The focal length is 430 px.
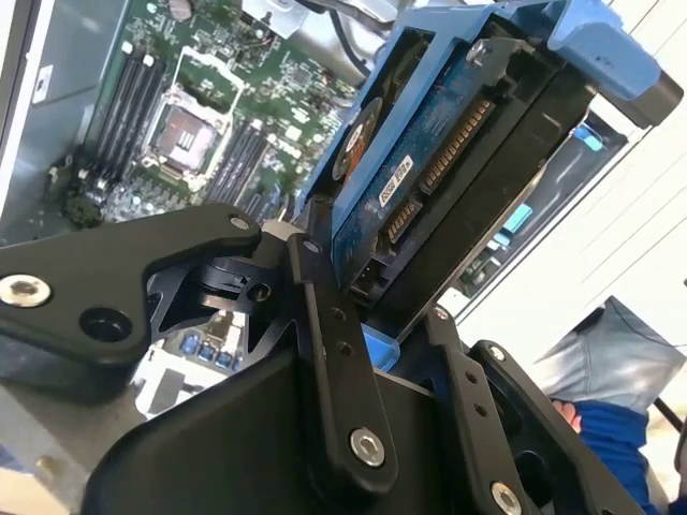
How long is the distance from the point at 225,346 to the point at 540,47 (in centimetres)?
44.7

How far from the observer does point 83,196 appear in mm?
495

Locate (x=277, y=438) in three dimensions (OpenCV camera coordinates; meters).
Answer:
(-0.010, 0.030, 0.068)

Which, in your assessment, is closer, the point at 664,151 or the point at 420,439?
the point at 420,439

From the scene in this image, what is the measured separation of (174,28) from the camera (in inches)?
16.17

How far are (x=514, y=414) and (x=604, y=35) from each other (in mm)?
83

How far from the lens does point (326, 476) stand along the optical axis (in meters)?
0.061

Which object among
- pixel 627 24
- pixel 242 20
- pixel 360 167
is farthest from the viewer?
pixel 627 24

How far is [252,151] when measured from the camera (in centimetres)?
47.1

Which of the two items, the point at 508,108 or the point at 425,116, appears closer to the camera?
the point at 508,108

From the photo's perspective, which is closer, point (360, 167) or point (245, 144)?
point (360, 167)

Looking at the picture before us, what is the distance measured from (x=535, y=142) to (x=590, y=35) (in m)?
0.022

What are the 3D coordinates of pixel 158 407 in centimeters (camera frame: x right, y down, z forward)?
(-29.6, 24.6, 68.3)

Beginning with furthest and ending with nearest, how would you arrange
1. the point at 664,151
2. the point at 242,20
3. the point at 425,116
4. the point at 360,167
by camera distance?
the point at 664,151
the point at 242,20
the point at 360,167
the point at 425,116

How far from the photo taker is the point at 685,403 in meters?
1.085

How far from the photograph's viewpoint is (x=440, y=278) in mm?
110

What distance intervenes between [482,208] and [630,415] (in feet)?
3.763

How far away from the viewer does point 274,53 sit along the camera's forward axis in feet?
1.388

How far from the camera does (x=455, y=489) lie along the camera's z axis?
0.072m

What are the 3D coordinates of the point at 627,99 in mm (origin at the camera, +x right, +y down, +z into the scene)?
(56, -31, 83)

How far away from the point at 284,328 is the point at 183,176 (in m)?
0.434

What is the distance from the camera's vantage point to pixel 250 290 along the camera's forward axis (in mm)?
109

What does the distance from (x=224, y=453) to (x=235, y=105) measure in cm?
43.6
